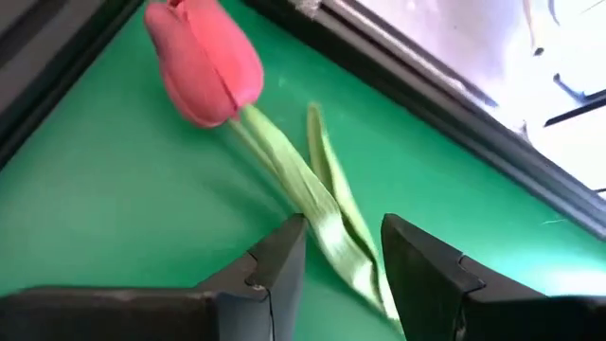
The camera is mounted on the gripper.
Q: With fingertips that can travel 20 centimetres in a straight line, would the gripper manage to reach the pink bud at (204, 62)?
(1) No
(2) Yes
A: 2
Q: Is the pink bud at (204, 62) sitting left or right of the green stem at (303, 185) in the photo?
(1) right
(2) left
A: 2
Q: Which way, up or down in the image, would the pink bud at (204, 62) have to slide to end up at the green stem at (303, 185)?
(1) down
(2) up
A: 1
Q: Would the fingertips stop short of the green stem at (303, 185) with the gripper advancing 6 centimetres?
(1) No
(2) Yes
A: 1
